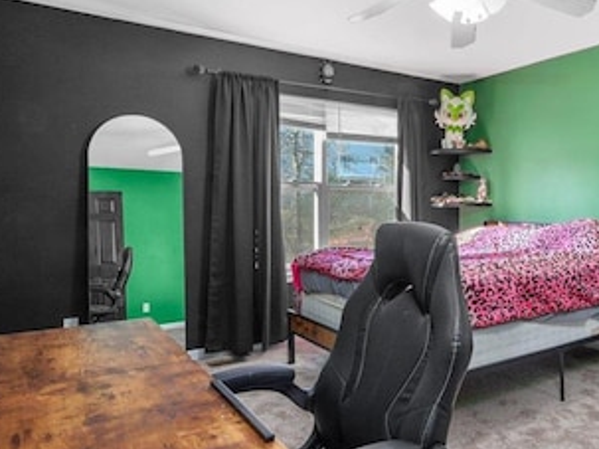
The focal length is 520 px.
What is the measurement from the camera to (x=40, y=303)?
3.76 m

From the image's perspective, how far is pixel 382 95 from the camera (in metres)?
4.97

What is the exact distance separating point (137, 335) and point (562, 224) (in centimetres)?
329

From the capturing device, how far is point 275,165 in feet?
14.3

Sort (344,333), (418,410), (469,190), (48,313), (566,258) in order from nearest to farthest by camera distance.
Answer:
(418,410) < (344,333) < (566,258) < (48,313) < (469,190)

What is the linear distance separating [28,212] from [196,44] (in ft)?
5.44

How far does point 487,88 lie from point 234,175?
274 centimetres

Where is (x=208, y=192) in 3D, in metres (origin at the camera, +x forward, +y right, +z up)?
(4.20, -0.66, 0.25)

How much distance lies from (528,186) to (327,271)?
7.74ft

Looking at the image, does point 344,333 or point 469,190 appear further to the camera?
point 469,190

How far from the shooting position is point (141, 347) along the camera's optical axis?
172 centimetres

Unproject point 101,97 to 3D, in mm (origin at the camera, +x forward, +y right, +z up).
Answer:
(3890, -1327, 888)

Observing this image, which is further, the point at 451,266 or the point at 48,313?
the point at 48,313

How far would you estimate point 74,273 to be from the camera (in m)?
3.84

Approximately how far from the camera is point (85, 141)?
385cm

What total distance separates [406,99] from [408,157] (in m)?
0.56

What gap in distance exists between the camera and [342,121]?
16.2ft

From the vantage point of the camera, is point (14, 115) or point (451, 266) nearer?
point (451, 266)

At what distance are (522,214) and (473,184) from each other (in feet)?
2.41

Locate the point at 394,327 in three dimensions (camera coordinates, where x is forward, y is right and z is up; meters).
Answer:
(1.43, 0.27, -0.28)

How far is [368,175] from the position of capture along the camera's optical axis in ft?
16.7

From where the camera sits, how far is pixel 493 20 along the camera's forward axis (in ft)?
11.5

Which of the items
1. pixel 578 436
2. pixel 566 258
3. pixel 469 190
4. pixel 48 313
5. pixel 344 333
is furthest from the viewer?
pixel 469 190
